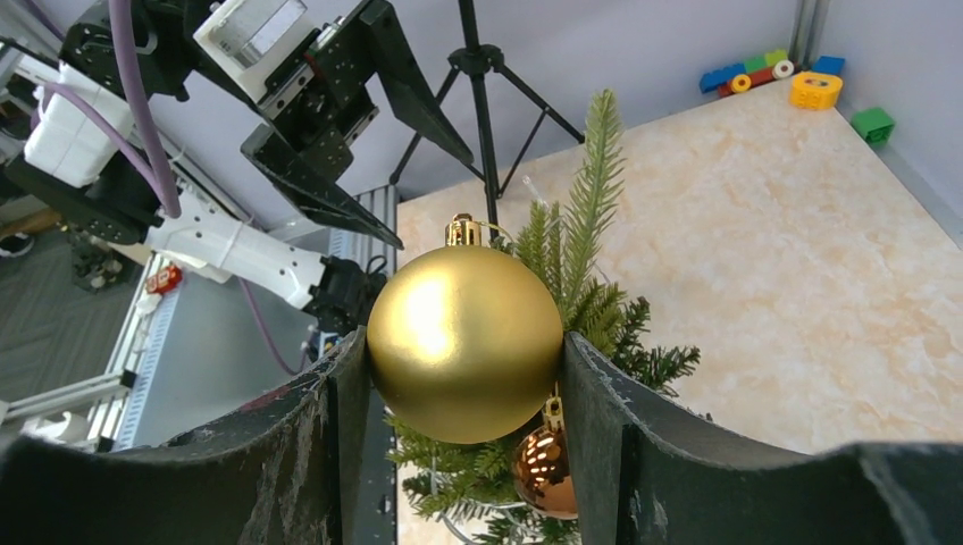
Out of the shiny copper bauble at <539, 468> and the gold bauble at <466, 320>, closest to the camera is the gold bauble.
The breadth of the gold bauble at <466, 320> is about 52 mm.
